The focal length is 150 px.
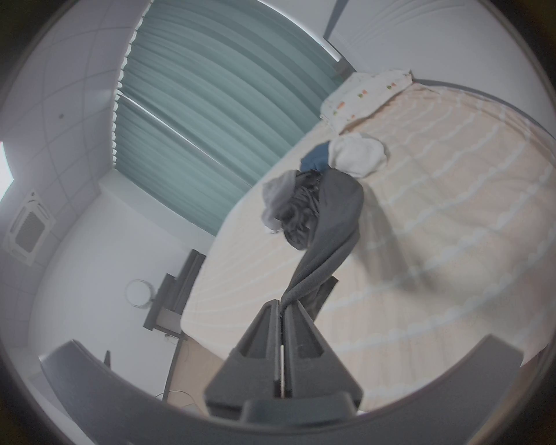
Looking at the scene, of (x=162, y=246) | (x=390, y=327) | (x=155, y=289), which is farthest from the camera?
(x=162, y=246)

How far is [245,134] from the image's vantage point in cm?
150.5

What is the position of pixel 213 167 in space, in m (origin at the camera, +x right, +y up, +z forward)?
(-0.856, 0.739, 1.857)

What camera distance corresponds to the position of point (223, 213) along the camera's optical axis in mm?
2514

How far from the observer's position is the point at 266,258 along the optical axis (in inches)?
20.98

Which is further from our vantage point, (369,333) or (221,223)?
(221,223)

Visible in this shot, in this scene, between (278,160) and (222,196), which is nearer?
(278,160)

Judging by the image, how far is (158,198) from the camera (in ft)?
8.06

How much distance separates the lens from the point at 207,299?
0.79m

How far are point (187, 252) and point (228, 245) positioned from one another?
2322mm

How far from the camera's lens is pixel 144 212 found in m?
2.25

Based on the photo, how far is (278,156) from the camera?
1.65 meters

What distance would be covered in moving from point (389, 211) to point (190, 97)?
2.01 metres

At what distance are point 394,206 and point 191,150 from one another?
2183 millimetres

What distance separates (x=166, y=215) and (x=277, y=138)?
8.352 feet

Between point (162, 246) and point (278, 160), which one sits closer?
point (278, 160)

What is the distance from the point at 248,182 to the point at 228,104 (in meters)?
1.00

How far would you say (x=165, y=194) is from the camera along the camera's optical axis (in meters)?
2.36

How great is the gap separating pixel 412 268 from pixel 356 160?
0.917 feet

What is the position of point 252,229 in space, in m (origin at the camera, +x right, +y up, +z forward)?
(-0.142, -0.042, 0.831)

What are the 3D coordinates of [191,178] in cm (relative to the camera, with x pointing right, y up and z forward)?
(-130.2, 66.6, 203.3)

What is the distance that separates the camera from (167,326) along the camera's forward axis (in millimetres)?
1813

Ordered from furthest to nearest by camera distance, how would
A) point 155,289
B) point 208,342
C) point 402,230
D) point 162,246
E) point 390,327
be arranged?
point 162,246, point 155,289, point 208,342, point 402,230, point 390,327
